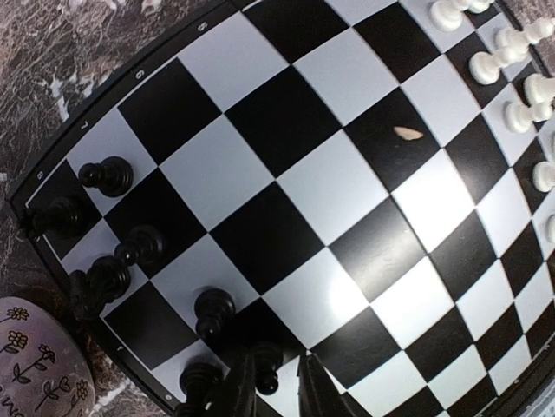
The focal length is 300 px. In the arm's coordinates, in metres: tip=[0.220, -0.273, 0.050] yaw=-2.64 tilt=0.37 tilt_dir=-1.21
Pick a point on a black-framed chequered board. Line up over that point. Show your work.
Black-framed chequered board: at (378, 252)
Going straight down, the gripper lands at: (274, 341)
Gap right in the image ≈ 0.042 m
Gap up in the image ≈ 0.035 m
Image right, in the arm's axes = (cos(yaw), sin(yaw)) = (cos(-2.64), sin(-2.64)) = (-0.877, -0.481)
Image up, in the arm's axes = (-sin(yaw), cos(yaw)) = (0.481, -0.877)
Move = gap right × image right + gap up × image up = 0.042 × (-0.877, -0.481) + 0.035 × (0.481, -0.877) = (-0.020, -0.051) m
New position = tip + move = (0.220, -0.273) + (-0.020, -0.051) = (0.200, -0.324) m
Length of the move = √((-0.020)² + (-0.051)²) = 0.055 m
Lined up to begin with (within 0.02 m)? 0.055 ≥ 0.02, so no
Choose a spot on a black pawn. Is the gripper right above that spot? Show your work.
Black pawn: at (110, 175)
Going straight down, the gripper lands at: (274, 341)
Gap right in the image ≈ -0.057 m
Gap up in the image ≈ 0.067 m
Image right, in the arm's axes = (cos(yaw), sin(yaw)) = (cos(-2.64), sin(-2.64)) = (-0.877, -0.481)
Image up, in the arm's axes = (-sin(yaw), cos(yaw)) = (0.481, -0.877)
Move = gap right × image right + gap up × image up = -0.057 × (-0.877, -0.481) + 0.067 × (0.481, -0.877) = (0.082, -0.031) m
New position = tip + move = (0.220, -0.273) + (0.082, -0.031) = (0.302, -0.304) m
Length of the move = √(0.082² + (-0.031)²) = 0.088 m
Lined up (within 0.02 m)? 0.088 ≥ 0.02, so no
